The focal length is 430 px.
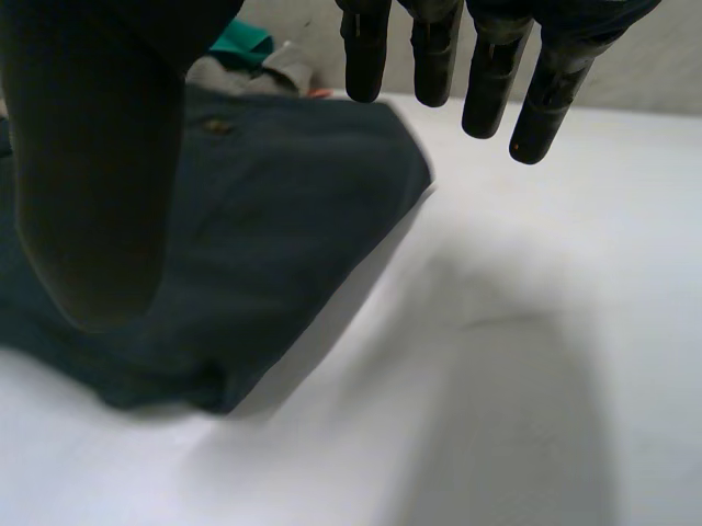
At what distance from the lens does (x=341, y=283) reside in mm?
219

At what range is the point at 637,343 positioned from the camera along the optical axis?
0.580ft

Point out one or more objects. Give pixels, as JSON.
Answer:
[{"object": "small button", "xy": [216, 128]}]

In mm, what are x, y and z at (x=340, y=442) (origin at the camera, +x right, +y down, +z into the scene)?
(-2, 60, 141)

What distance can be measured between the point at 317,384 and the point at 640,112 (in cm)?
59.1

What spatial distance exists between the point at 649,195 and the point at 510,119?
238 mm

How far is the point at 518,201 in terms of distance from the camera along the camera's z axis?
30.1 cm

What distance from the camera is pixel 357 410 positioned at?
0.152 metres

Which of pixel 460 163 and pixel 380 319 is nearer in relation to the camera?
pixel 380 319

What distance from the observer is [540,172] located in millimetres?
350

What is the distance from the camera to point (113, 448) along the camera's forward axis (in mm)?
142

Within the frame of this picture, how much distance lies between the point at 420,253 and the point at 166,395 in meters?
0.148

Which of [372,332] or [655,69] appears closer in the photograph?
[372,332]

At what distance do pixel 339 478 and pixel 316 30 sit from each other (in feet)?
2.413

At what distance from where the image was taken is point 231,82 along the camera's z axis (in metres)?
0.560

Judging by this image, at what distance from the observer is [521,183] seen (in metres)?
0.330

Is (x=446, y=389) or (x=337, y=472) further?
(x=446, y=389)

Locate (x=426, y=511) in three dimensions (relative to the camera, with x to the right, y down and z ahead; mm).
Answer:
(22, 71, 121)
